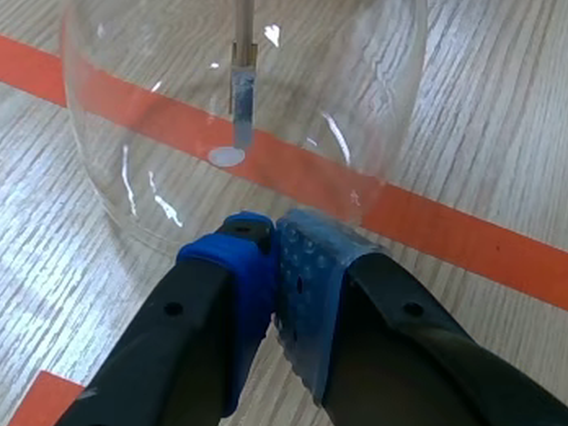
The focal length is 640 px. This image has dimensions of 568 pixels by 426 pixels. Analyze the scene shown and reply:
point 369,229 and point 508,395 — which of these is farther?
point 369,229

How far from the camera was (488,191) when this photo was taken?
21.2 cm

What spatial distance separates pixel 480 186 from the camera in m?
0.212

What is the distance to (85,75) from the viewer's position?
0.221 metres

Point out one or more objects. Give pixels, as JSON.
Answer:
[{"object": "flask", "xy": [244, 56]}]

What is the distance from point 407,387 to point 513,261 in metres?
0.123

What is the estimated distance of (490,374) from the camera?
0.257ft

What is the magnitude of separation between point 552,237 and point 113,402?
16.7 cm

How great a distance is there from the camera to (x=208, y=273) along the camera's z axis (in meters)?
0.101

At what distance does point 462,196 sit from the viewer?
0.687 ft

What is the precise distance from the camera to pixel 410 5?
26.0 cm

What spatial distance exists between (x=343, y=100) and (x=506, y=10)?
0.086 meters

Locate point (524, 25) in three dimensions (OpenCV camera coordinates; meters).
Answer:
(0.093, -0.073, 0.259)

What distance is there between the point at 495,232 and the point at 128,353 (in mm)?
149

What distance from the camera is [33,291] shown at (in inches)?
7.00

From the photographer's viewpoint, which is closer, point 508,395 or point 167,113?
point 508,395

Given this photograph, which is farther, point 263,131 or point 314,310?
point 263,131

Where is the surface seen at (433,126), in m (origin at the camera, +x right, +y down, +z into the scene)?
(0.051, -0.030, 0.225)
